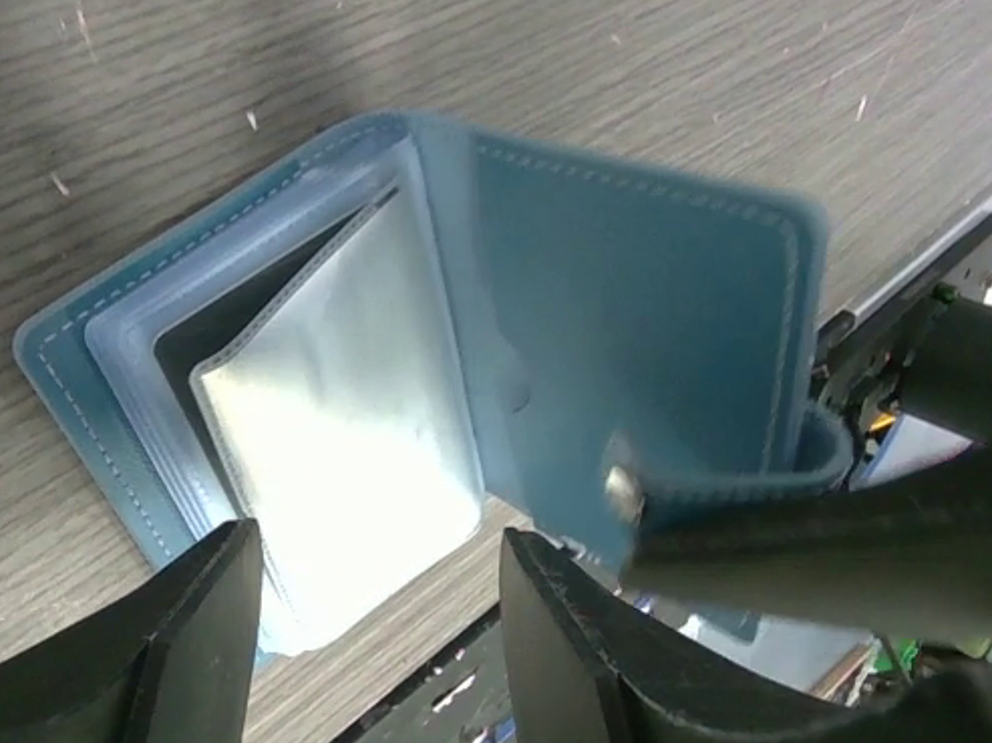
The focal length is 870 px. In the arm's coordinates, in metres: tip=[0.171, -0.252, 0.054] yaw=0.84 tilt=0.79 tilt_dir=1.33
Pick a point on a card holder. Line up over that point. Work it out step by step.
Card holder: at (626, 288)
Spot straight below the gripper: (278, 472)
Gap right in the image ≈ 0.040 m
Gap up in the image ≈ 0.040 m
Image right, in the arm's axes = (cos(yaw), sin(yaw)) = (cos(0.84), sin(0.84)) = (0.667, 0.745)
Image up, in the arm's axes = (-sin(yaw), cos(yaw)) = (-0.745, 0.667)
Move = gap right * image right + gap up * image up = 0.040 * (0.667, 0.745) + 0.040 * (-0.745, 0.667) = (-0.003, 0.056) m
Goal = tip + move = (0.171, -0.252) + (-0.003, 0.056) = (0.168, -0.196) m
Length of the move = sqrt((-0.003)^2 + 0.056^2) = 0.056 m
Lined up before the move (within 0.02 m)? 0.056 >= 0.02, so no
